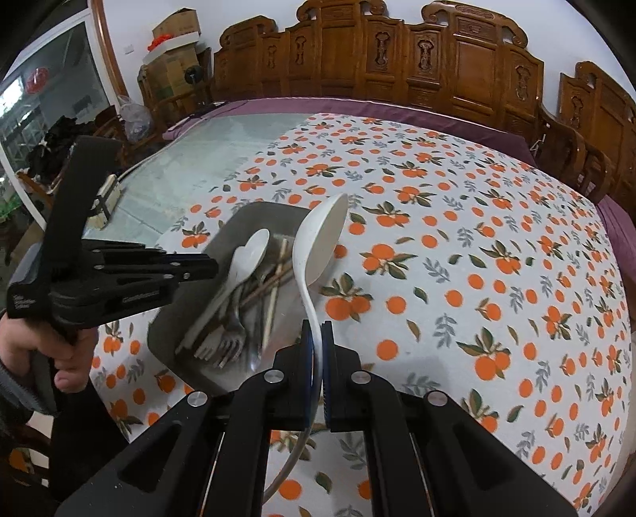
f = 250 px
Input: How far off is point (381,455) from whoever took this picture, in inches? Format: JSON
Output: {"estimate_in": 1.8}
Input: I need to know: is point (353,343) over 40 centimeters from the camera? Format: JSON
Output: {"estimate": false}
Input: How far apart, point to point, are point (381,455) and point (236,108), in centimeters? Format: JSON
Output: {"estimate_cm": 163.1}
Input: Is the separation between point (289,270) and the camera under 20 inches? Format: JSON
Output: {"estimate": true}
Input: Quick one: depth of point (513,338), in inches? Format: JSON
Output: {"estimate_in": 7.5}
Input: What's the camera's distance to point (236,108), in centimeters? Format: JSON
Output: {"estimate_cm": 121.0}
